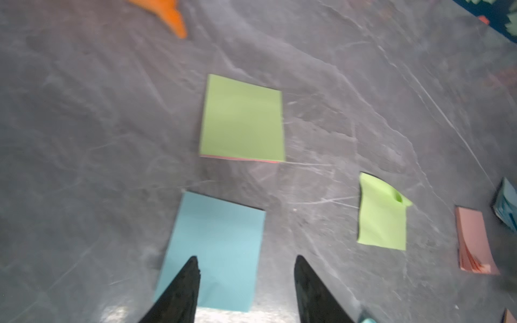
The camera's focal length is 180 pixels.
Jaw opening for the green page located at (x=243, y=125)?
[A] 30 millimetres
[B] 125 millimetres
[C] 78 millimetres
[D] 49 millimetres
[C]
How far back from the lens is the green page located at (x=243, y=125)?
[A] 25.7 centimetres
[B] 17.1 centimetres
[B]
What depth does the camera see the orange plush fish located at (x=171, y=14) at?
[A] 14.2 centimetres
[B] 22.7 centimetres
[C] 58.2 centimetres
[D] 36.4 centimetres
[A]
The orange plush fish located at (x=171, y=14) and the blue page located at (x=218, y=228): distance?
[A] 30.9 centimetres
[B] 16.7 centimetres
[B]
